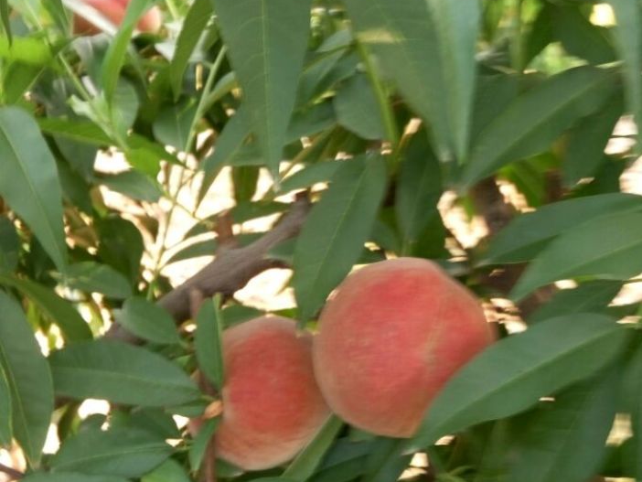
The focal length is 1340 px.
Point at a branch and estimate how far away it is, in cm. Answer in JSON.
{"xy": [227, 269], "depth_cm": 59.9}
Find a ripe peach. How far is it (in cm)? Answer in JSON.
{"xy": [396, 343], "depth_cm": 53.3}
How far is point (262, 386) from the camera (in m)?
0.562
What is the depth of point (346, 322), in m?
0.541
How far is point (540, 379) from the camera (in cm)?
45.6
